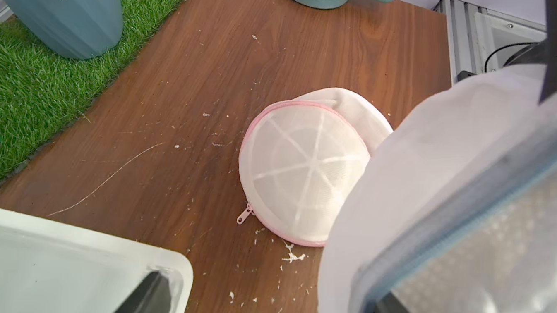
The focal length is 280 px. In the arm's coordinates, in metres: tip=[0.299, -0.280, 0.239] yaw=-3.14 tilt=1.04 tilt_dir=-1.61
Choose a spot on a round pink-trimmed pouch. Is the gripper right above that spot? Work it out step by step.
Round pink-trimmed pouch: pixel (301, 167)
Where the gripper would land: (240, 300)
Error right in the picture ≈ 0.063 m
Error up in the picture ≈ 0.116 m
Picture right, in the arm's axes = (cos(yaw), sin(yaw)) = (cos(-3.14), sin(-3.14)) = (-1.000, -0.002)
Picture up, in the arm's axes = (-sin(yaw), cos(yaw)) = (0.002, -1.000)
Move = error right × picture right + error up × picture up = 0.063 × (-1.000, -0.002) + 0.116 × (0.002, -1.000) = (-0.063, -0.116) m
Target = tip + move = (0.299, -0.280) + (-0.063, -0.116) = (0.236, -0.396) m
Length of the move = √((-0.063)² + (-0.116)²) = 0.132 m
Lined up (within 0.02 m)? 0.132 ≥ 0.02, so no
